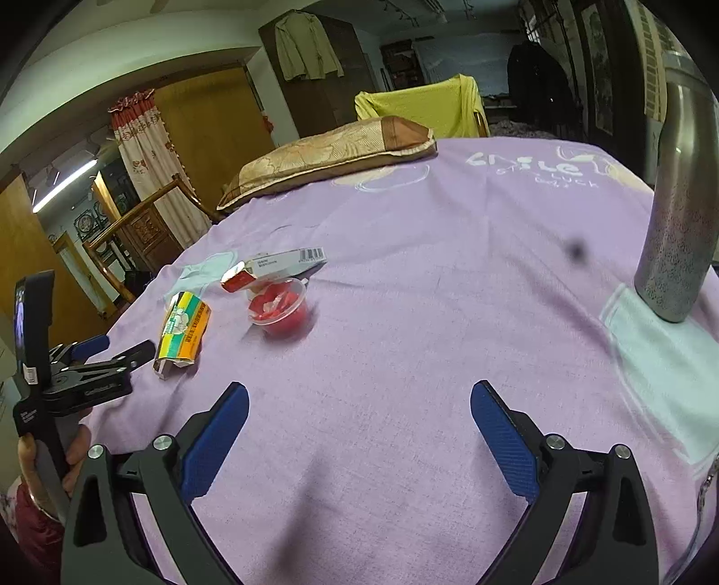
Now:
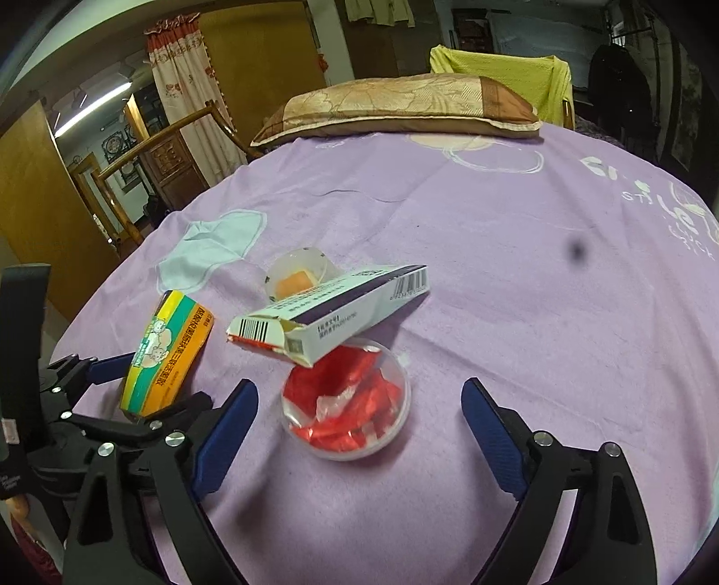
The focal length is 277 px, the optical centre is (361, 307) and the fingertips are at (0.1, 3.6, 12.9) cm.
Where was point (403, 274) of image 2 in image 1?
[304, 249]
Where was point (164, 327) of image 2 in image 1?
[183, 312]
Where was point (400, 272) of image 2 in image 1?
[302, 249]
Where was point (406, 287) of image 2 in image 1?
[307, 256]
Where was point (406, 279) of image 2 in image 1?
[306, 251]
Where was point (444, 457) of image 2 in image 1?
[333, 326]
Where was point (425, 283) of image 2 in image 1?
[322, 255]
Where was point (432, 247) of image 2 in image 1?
[334, 243]
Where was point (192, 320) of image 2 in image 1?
[199, 309]
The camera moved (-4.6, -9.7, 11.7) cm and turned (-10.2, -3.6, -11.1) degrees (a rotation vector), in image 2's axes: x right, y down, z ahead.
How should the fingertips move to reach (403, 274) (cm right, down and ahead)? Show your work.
Same point in image 1: (304, 249)
Lens distortion: small
Without the rotation = (304, 249) rotated by (10.2, 3.6, 11.1) degrees = (337, 187)
Parallax in y = 187 − 274 = -87 px
Pixels from centre = 187 − 307 = -120 px
Depth = (focal length × move down − pixels from centre × move ahead) / parallax = (277 × (-9.7) − (-120) × 11.7) / (-87) = (-2686.9 − (-1404)) / (-87) = -1282.9 / (-87) = 14.7 cm
Right of the camera = (x − centre x) × depth / focal length = (403 − 361) × 14.7 / 277 = 2.2 cm
Down from the camera = (y − centre y) × depth / focal length = (274 − 307) × 14.7 / 277 = -1.8 cm
From the fingertips = (right, down, depth) − fingertips = (2.2, -1.8, 14.7) − (0.1, 3.6, 12.9) = (2.1, -5.4, 1.8) cm
Between the fingers? no
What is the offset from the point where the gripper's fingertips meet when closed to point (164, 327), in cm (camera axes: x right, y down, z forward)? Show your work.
Same point in image 1: (183, 312)
Lens distortion: too large to triangulate
Depth by eye ≈ 16.2 cm
Right of the camera ≈ -14.1 cm
Down from the camera ≈ 1.5 cm
From the fingertips = (right, down, depth) − fingertips = (-14.1, 1.5, 16.2) − (0.1, 3.6, 12.9) = (-14.2, -2.1, 3.3) cm
Between the fingers? no
